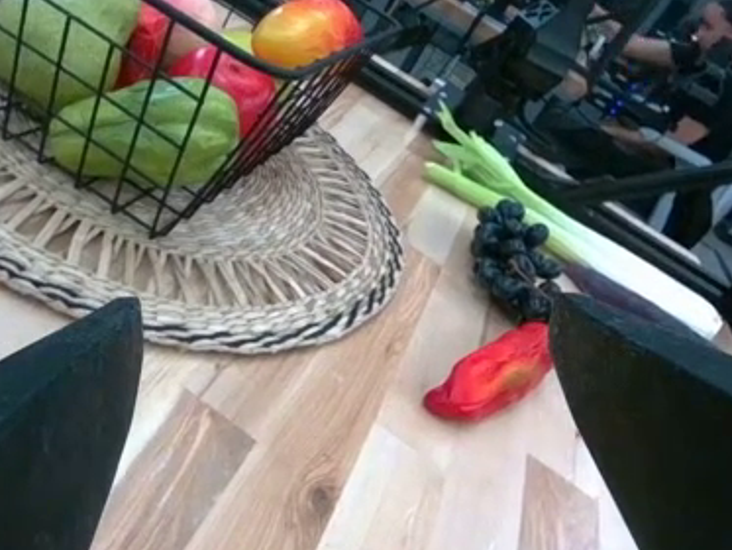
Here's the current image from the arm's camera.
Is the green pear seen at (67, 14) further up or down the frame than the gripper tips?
The green pear seen at (67, 14) is further up in the frame.
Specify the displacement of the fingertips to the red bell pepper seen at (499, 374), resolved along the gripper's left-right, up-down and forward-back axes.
Move the gripper 10.7 cm to the right, 15.0 cm down and 20.7 cm forward.
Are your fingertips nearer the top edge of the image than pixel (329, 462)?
Yes.
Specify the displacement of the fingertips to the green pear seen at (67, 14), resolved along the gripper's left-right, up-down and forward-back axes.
Move the gripper 12.9 cm to the left, 4.0 cm up and 25.6 cm forward.
